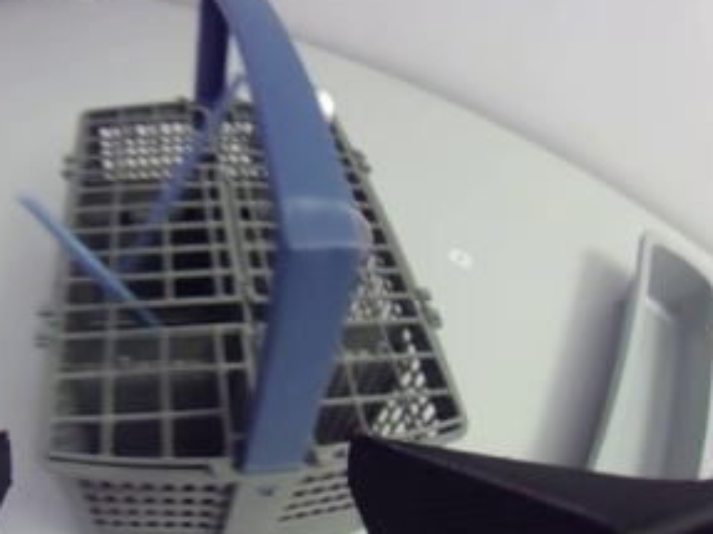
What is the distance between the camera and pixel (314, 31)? 0.691 m.
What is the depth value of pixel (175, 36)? 0.649 m.
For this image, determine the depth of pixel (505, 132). 0.636 m.
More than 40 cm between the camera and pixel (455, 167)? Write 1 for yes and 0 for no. 1
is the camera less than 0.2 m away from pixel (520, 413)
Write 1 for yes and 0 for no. 0
